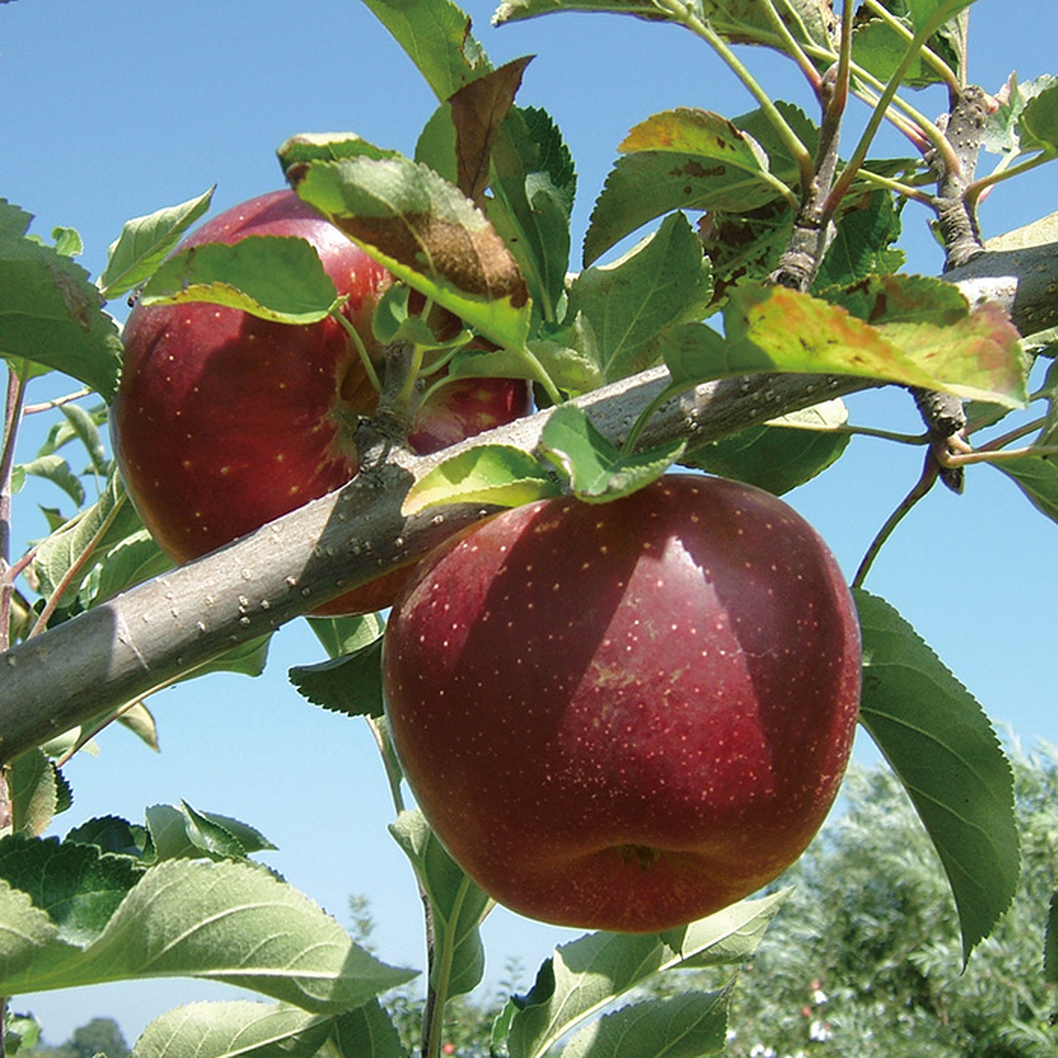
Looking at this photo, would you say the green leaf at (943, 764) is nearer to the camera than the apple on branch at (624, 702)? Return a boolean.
False
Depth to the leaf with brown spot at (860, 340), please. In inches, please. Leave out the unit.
10.2
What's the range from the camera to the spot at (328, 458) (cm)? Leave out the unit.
36.9
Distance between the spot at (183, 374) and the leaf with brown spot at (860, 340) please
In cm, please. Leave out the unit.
15.0
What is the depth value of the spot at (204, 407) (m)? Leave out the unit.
0.353
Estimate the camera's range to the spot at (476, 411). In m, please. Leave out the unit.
0.389
